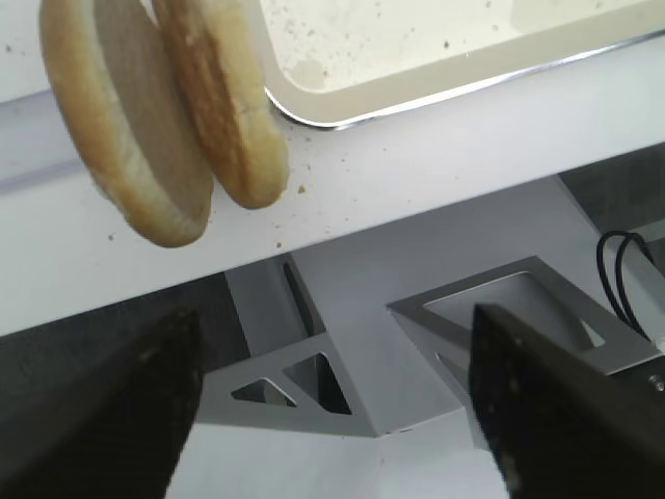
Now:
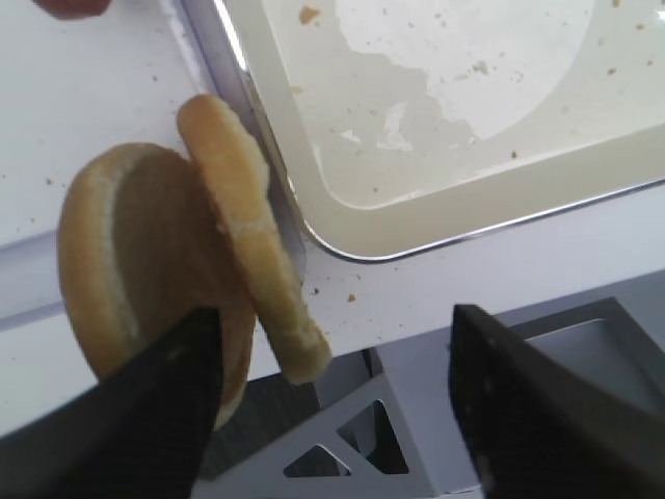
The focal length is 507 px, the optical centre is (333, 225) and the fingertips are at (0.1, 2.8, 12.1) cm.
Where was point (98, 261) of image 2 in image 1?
[85, 42]
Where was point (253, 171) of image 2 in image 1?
out of view
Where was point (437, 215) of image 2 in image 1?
[382, 94]
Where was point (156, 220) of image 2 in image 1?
[125, 42]
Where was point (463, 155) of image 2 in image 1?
[403, 42]
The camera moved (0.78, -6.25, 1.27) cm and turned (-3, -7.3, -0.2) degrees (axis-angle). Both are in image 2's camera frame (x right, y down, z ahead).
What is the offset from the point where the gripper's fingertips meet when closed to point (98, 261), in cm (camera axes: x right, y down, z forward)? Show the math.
Same point in image 1: (85, 42)
Lens distortion: small
Without the rotation = (85, 42) rotated by (3, 7.3, 0.2) degrees = (157, 21)
Disparity in y = 21 - 261 = -240 px
Pixels from centre = 21 - 225 = -204 px
Depth = (focal length * move down - pixels from centre * move ahead) / disparity = (507 * (-6.25) - (-204) * 1.27) / (-240) = (-3168.75 - (-259.08)) / (-240) = -2909.67 / (-240) = 12.1 cm
Right of the camera = (x - centre x) * depth / focal length = (98 - 333) * 12.1 / 507 = -5.6 cm
Down from the camera = (y - centre y) * depth / focal length = (261 - 225) * 12.1 / 507 = 0.9 cm
From the fingertips = (right, down, depth) - fingertips = (-5.6, 0.9, 12.1) - (0.1, 2.8, 12.1) = (-5.7, -1.9, 0.0) cm
If I closed now, would that point be between the fingertips? no
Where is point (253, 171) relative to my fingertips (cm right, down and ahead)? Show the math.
Same point in image 1: out of view, so can't triangulate
Depth by eye: about 11.8 cm
Right of the camera = (x - centre x) * depth / focal length = (253 - 333) * 11.8 / 507 = -1.9 cm
Down from the camera = (y - centre y) * depth / focal length = (171 - 225) * 11.8 / 507 = -1.3 cm
From the fingertips = (right, down, depth) - fingertips = (-1.9, -1.3, 11.8) - (0.1, 2.8, 12.1) = (-2.0, -4.1, -0.3) cm
If I closed now, would that point be between the fingertips? no
